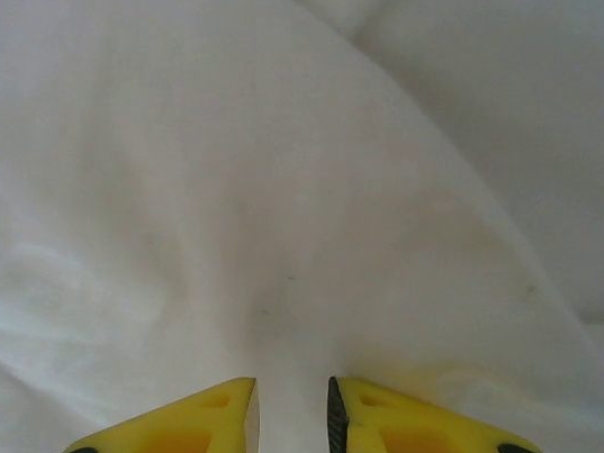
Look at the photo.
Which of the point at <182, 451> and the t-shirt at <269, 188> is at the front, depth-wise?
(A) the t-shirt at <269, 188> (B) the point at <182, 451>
B
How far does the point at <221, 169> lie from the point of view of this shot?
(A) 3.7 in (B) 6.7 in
A
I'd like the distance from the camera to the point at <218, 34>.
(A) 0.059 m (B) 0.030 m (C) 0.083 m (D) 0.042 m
C
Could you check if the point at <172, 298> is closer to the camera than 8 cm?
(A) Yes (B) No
B
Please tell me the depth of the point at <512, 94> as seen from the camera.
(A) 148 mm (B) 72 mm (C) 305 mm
B
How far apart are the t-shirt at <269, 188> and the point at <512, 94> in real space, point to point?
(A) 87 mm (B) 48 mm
B
